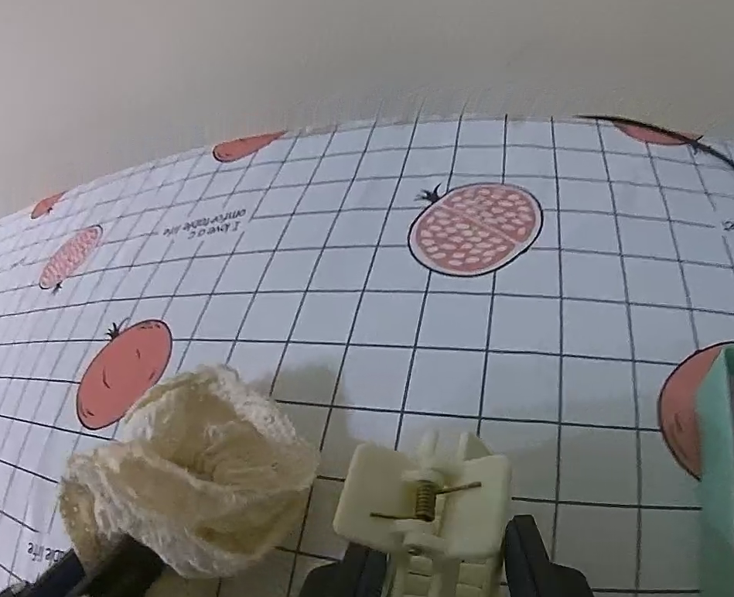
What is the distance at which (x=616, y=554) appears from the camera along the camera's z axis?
12.1 centimetres

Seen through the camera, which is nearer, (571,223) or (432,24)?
(571,223)

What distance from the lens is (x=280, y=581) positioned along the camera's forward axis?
0.14m

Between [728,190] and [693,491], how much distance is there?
0.613 feet

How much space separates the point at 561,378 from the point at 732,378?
2.61 inches

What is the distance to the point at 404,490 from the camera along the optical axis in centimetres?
9.9

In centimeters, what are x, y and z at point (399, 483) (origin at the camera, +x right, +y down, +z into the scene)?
(0.7, 4.1, 10.0)

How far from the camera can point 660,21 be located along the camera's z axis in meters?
0.24

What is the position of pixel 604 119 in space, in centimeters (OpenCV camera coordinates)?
(15.0, -12.8, 27.5)

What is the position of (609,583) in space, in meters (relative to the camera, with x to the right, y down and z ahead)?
(0.076, 0.088, 0.116)

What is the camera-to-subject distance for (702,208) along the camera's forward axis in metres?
0.21

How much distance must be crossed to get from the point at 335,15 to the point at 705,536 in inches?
14.53

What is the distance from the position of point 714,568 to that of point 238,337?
0.717 ft

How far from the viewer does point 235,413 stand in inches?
6.07

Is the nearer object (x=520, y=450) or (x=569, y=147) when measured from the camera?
(x=520, y=450)

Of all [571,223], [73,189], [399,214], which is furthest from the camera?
[73,189]

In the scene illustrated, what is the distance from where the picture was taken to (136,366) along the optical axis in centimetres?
23.6

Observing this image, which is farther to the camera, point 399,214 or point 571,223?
point 399,214

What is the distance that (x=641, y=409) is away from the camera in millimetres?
151

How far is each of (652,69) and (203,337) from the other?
0.33 metres

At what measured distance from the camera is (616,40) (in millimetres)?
261

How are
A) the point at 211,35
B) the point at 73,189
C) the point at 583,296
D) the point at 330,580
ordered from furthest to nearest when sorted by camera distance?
1. the point at 73,189
2. the point at 211,35
3. the point at 583,296
4. the point at 330,580

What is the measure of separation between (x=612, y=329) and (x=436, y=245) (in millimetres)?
93
